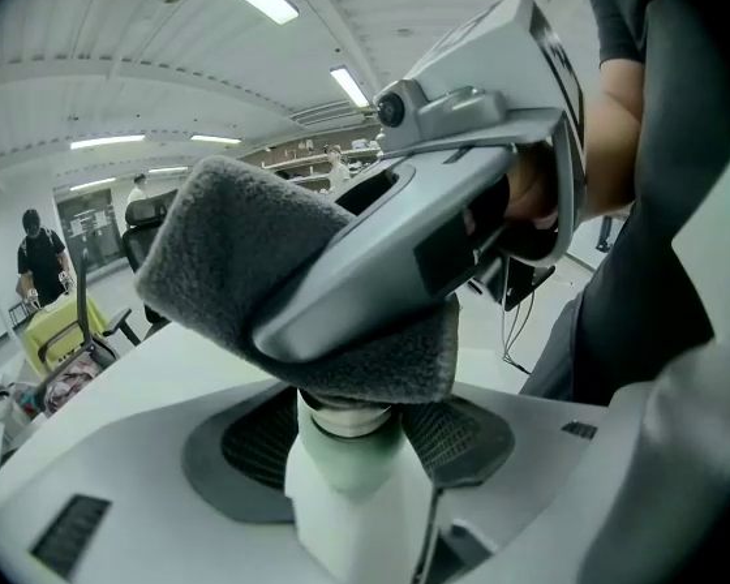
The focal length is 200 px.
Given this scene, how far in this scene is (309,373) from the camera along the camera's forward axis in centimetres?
8.2

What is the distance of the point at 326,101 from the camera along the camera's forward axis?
2.732 metres

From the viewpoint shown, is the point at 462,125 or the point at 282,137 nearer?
the point at 462,125

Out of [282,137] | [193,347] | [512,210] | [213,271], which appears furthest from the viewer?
[282,137]

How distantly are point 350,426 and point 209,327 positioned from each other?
6.6 centimetres

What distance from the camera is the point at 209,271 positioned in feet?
0.186

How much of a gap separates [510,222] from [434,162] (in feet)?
0.173

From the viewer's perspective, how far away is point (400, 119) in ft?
0.305

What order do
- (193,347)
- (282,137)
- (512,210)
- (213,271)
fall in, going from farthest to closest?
(282,137)
(193,347)
(512,210)
(213,271)

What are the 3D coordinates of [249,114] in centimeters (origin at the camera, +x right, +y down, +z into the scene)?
(-220.3, -348.4, 261.6)

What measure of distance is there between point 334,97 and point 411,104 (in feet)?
14.089

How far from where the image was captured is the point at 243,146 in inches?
141.06

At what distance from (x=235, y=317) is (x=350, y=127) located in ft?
16.672

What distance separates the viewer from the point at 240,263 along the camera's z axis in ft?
0.201

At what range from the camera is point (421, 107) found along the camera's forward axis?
0.082 metres

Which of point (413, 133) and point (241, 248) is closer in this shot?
point (241, 248)

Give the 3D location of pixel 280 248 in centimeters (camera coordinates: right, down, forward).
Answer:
(-3.0, -1.6, 6.6)

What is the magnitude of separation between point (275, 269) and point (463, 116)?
10.7 centimetres

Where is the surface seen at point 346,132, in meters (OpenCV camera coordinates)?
(-0.364, -3.561, 3.613)

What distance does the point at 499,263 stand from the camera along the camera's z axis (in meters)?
0.110

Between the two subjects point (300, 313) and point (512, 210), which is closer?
point (300, 313)

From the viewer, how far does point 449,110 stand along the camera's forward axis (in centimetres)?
7.0

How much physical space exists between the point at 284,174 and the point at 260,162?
27.58 inches
